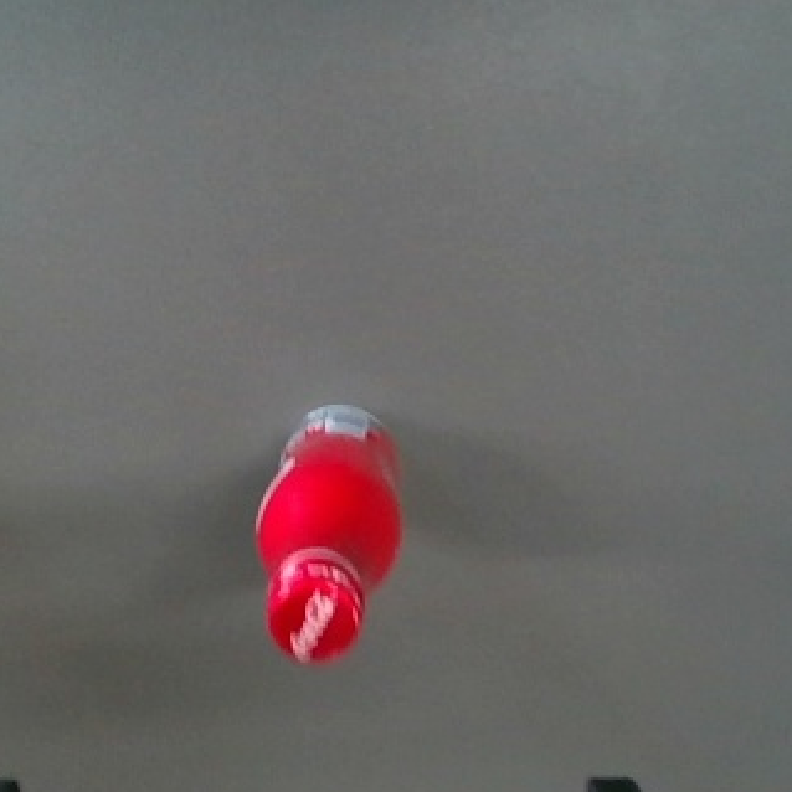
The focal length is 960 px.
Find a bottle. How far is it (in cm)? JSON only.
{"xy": [328, 527], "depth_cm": 29.6}
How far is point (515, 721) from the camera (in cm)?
45.8
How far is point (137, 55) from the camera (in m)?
0.39
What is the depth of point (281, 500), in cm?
32.5
